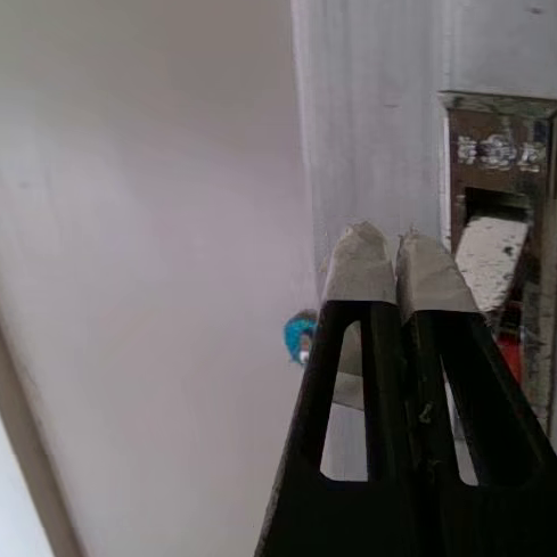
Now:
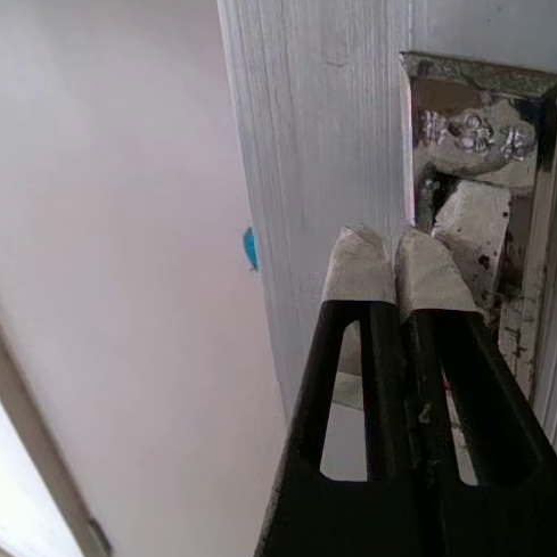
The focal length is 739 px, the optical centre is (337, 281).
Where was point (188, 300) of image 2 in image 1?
[226, 392]
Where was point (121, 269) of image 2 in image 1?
[164, 362]
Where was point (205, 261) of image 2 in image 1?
[245, 353]
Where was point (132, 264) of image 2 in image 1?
[175, 357]
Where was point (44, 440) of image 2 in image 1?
[71, 544]
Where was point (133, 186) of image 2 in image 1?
[182, 281]
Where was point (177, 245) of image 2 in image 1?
[219, 338]
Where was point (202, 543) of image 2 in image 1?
out of view
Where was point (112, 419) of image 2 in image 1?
[141, 520]
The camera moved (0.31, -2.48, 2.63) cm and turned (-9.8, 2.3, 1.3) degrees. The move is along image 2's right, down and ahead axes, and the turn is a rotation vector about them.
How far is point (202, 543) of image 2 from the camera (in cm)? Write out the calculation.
In image 1: out of view, so can't triangulate
Depth by eye ≈ 94.1 cm
